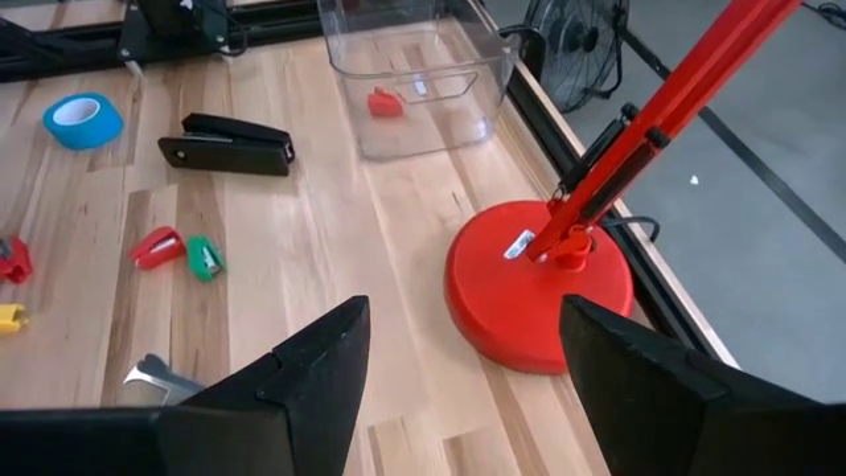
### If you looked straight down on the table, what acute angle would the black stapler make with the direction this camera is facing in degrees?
Approx. 84 deg

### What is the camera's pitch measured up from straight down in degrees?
Approx. 35 deg

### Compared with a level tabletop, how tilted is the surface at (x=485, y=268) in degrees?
Approx. 2 deg

